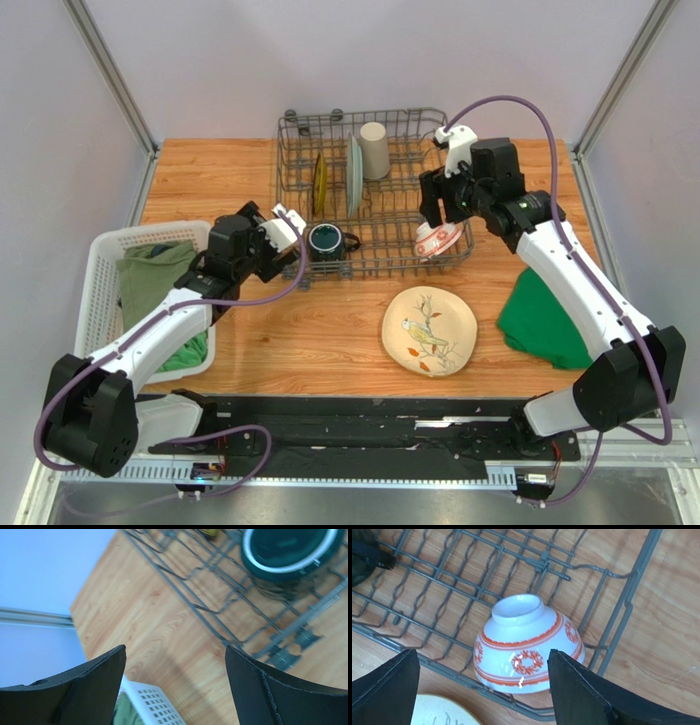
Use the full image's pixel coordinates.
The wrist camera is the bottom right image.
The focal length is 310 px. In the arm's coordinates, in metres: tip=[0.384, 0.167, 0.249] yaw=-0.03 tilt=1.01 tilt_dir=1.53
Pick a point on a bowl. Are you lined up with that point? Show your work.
Bowl: pixel (519, 642)
Going straight down, the gripper lands at: (483, 658)
Gap right in the picture ≈ 0.033 m
Gap up in the picture ≈ 0.013 m
Picture right, in the arm's axes = (cos(yaw), sin(yaw)) = (cos(-0.03), sin(-0.03)) = (1.000, -0.030)
Picture up, in the arm's axes = (-sin(yaw), cos(yaw)) = (0.030, 1.000)
Move = gap right * picture right + gap up * picture up = 0.033 * (1.000, -0.030) + 0.013 * (0.030, 1.000) = (0.033, 0.012) m
Target = tip + move = (0.384, 0.167) + (0.033, 0.012) = (0.417, 0.179) m
Distance to move = sqrt(0.033^2 + 0.012^2) = 0.035 m
Lined up (within 0.02 m)? 0.035 >= 0.02, so no
